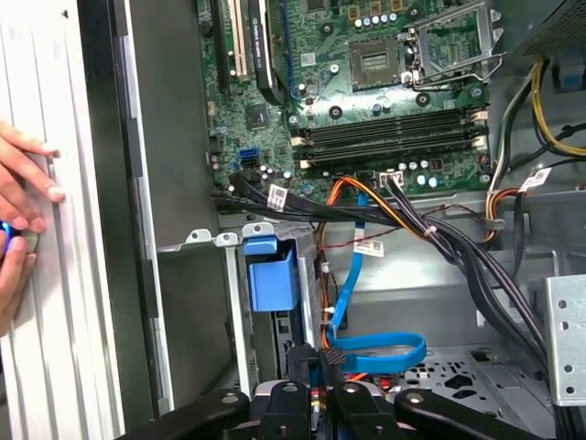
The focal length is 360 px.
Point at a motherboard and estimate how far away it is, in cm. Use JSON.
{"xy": [326, 89], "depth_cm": 32.7}
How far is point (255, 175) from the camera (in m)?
0.320
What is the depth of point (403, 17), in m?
0.313
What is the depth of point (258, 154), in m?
0.339
